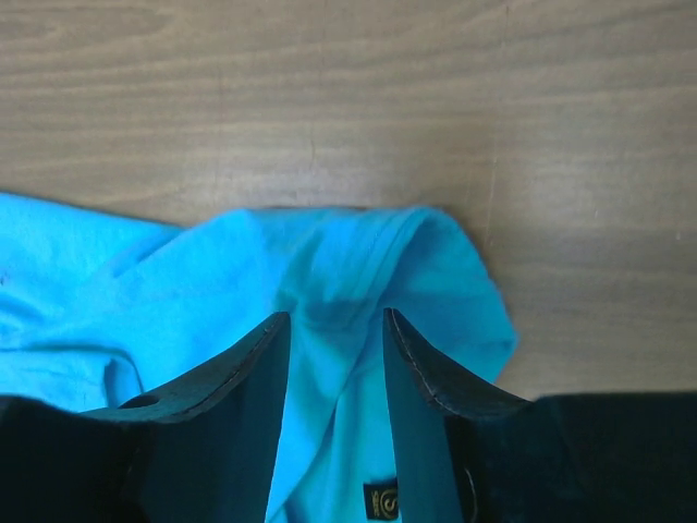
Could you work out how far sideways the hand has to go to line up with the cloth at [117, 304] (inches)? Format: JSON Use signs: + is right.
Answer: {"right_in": -4.1}
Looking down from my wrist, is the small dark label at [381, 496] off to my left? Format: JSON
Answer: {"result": false}
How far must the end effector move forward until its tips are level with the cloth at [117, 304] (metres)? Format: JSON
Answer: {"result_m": 0.034}
